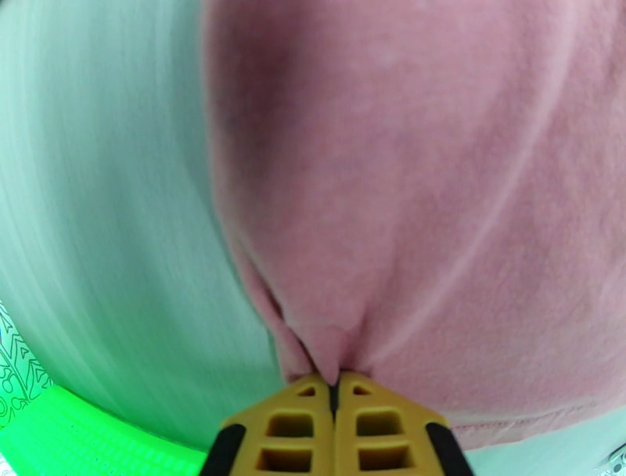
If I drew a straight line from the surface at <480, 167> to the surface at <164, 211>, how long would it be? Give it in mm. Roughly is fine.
71
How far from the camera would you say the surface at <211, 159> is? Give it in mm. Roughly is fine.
65
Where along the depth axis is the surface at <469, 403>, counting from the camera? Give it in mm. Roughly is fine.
88
